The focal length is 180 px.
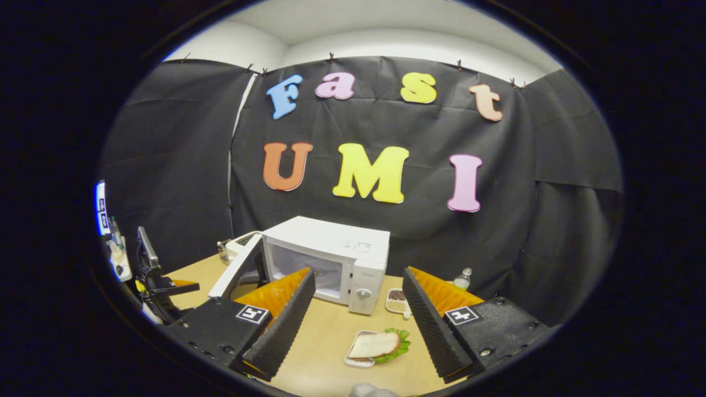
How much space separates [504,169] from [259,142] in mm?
1422

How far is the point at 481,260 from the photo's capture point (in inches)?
28.32

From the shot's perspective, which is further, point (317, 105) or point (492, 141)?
point (317, 105)

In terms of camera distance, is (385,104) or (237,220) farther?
(237,220)

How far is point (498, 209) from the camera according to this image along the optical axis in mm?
675

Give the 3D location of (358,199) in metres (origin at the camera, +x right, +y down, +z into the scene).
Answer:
(0.019, -0.018, 0.872)

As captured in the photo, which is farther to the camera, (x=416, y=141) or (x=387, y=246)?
(x=416, y=141)

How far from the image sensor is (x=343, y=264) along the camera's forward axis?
0.46 m

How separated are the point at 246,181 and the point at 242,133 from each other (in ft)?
1.30

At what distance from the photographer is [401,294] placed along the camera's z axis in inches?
23.17

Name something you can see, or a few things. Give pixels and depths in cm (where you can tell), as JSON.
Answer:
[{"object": "sandwich", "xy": [378, 346]}, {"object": "microwave", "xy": [336, 256], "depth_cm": 46.3}]

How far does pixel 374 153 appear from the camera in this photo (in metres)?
0.84

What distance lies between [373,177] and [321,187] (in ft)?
0.89

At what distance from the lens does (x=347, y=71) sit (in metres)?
0.78

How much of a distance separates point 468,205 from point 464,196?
0.178 ft

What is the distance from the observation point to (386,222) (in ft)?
2.78

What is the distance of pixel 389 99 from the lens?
2.562 ft

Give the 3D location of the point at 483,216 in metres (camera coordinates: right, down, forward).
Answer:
(0.642, 0.076, 0.707)
